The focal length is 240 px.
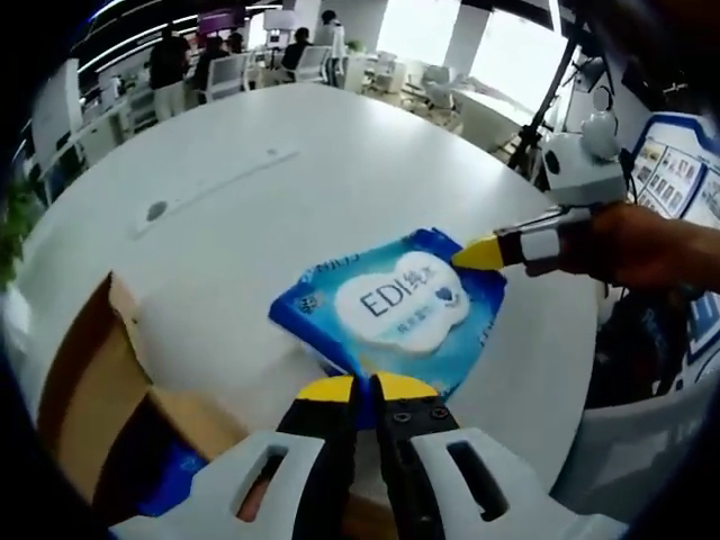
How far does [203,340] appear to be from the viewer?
16.3 cm

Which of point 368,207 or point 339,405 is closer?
point 339,405

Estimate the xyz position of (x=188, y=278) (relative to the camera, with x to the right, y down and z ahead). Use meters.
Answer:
(-0.183, 0.010, 0.191)

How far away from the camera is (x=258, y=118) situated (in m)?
0.433

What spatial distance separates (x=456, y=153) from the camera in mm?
460

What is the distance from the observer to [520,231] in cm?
15.3

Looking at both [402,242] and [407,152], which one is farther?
[407,152]

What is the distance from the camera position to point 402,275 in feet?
0.566

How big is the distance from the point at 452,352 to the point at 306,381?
11.0 cm

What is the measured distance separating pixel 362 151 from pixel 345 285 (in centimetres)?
31.9

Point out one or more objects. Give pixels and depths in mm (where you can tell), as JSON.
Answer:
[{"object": "round port", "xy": [156, 210]}, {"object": "white table", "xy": [259, 146], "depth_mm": 351}, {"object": "open cardboard shoe box", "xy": [96, 394]}]

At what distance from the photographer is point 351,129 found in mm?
436

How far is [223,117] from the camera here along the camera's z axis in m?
0.438

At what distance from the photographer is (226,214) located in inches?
9.74

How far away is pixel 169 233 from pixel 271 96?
2.028ft

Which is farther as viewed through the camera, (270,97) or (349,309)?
(270,97)

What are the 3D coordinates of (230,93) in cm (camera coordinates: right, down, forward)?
(-140.0, -177.0, 160.8)

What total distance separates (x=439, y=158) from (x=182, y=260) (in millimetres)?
461
